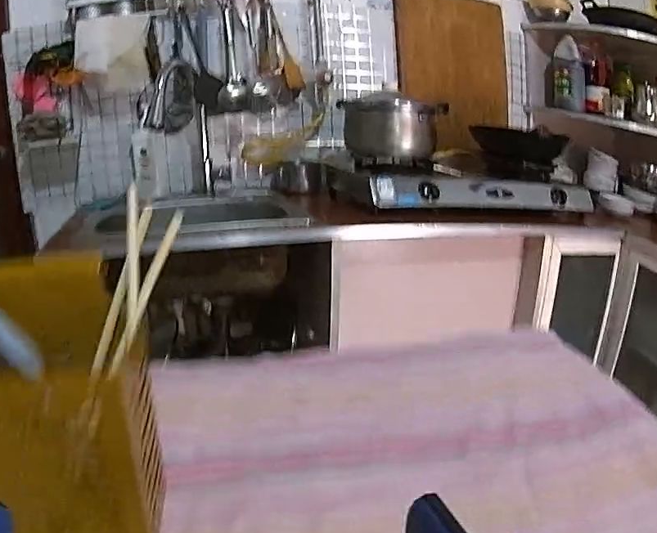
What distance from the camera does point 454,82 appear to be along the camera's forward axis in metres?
1.62

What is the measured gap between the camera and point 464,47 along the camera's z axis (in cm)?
160.6

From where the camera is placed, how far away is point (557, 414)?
397mm

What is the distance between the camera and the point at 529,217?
1.25 m

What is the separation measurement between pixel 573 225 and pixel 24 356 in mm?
1351

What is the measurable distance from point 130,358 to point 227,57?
129.8 centimetres

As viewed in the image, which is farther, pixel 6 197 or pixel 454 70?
pixel 454 70

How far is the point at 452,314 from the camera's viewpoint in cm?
127.9

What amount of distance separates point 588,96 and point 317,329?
4.353 ft

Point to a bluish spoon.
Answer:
[9,332]

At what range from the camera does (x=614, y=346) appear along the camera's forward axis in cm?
136.3

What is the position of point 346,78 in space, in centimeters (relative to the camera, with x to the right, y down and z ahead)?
(8.1, -59.6, 152.7)

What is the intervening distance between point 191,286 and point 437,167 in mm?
720

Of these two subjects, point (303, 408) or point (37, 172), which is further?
point (37, 172)

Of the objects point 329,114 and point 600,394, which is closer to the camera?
point 600,394

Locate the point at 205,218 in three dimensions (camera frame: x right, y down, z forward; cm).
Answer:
(-28.4, -11.6, 116.1)

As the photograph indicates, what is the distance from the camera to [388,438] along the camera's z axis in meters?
0.36

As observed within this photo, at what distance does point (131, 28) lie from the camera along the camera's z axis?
47.89 inches
